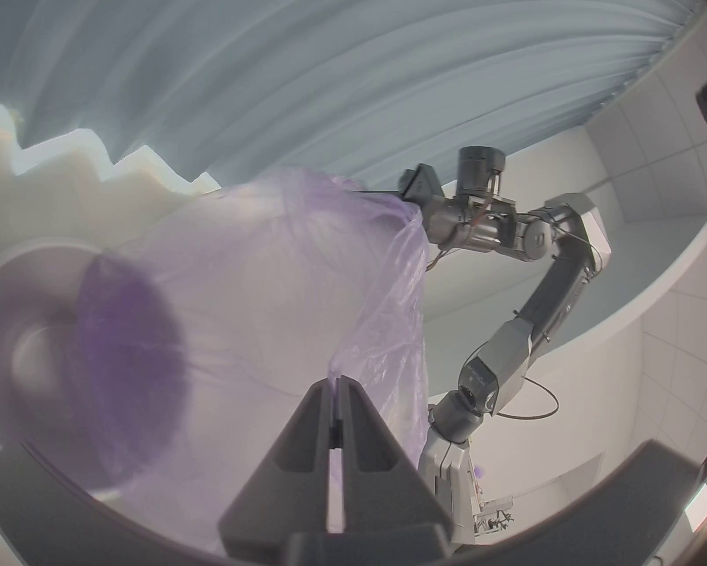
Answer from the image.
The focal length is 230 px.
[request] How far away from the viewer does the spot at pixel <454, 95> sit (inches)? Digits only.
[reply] 23.9
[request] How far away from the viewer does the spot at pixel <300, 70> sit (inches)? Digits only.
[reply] 13.6
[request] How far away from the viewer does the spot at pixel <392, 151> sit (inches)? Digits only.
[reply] 34.9
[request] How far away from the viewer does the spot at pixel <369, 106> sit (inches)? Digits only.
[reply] 21.0
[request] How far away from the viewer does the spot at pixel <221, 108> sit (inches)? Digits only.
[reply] 14.3
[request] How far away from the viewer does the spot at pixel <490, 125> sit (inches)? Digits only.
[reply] 35.8
